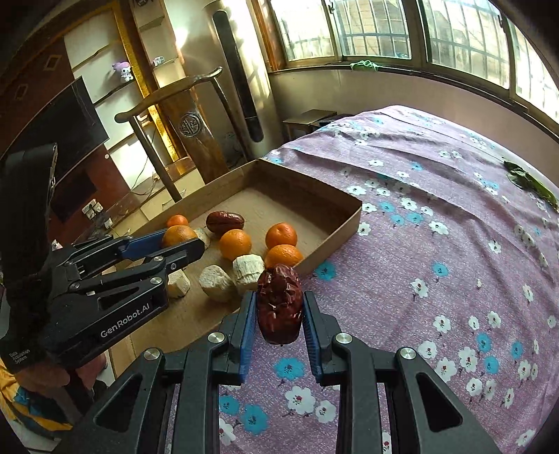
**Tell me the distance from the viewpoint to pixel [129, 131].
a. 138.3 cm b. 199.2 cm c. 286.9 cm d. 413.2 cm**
a

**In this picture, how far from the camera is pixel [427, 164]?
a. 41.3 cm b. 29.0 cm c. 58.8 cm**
b

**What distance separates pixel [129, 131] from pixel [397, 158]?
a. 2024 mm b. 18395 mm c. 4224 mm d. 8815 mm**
a

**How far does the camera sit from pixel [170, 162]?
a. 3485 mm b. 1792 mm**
b

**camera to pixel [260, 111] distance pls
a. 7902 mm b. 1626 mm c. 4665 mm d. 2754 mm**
b

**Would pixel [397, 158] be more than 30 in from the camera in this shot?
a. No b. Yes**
a

